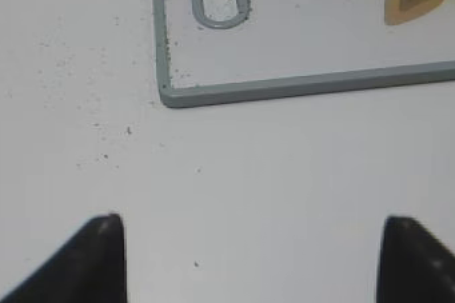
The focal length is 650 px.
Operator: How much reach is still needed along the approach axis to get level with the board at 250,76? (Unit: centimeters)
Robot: About 30.0 cm.
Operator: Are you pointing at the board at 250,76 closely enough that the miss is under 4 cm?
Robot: Nope.
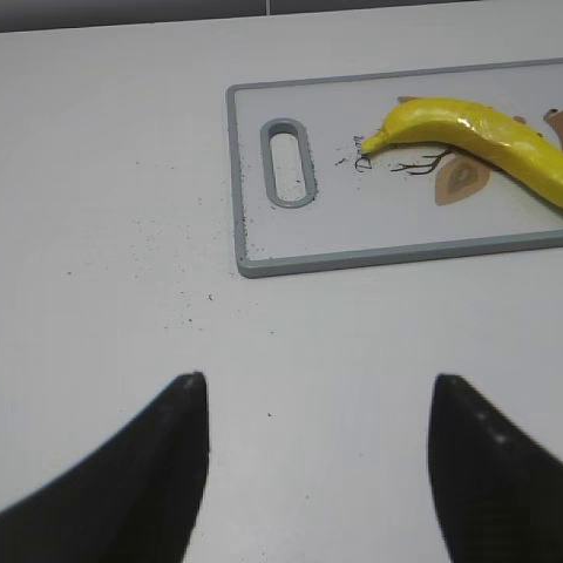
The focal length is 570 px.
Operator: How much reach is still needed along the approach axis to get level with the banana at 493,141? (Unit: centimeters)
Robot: About 35.5 cm.
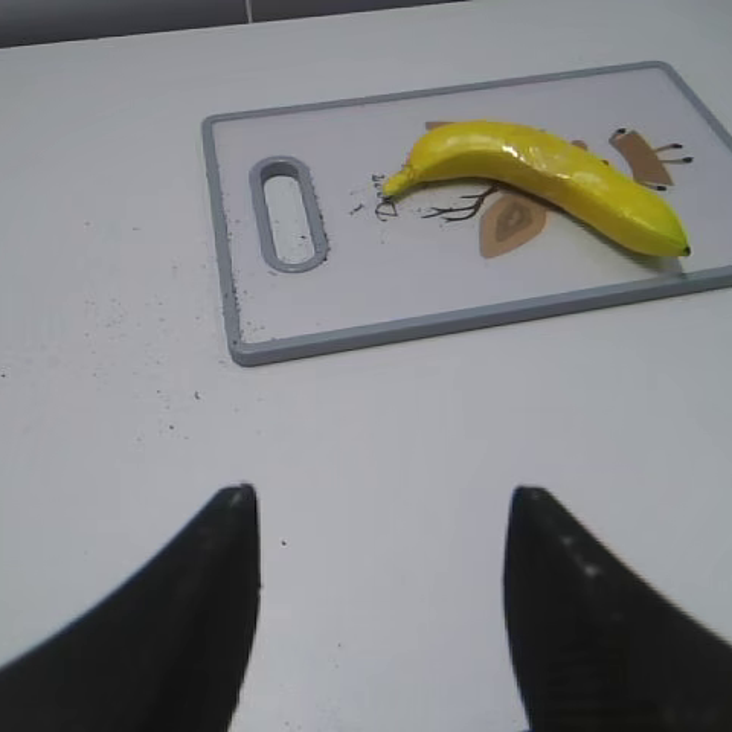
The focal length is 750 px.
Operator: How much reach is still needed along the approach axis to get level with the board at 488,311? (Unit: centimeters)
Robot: About 30.6 cm.
